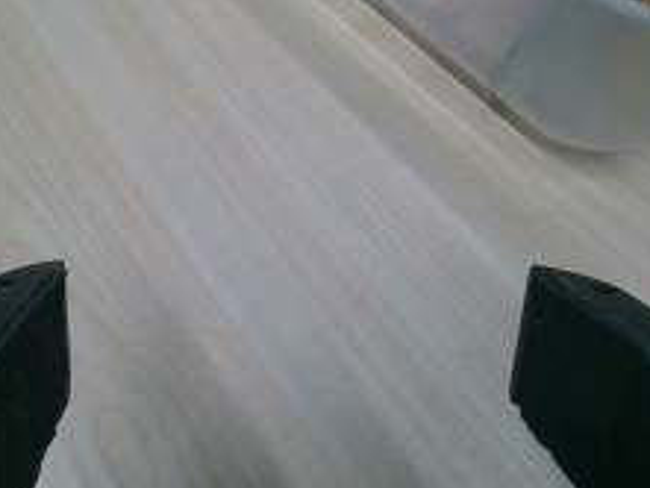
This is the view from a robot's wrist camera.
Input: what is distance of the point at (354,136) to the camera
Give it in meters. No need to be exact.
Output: 0.18 m
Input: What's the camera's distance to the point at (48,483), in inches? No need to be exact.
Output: 5 in
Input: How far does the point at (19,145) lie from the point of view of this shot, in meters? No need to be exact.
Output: 0.17 m
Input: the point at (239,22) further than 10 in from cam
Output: No
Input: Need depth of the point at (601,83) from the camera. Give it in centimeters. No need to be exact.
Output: 15 cm
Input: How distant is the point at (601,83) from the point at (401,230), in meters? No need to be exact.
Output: 0.05 m
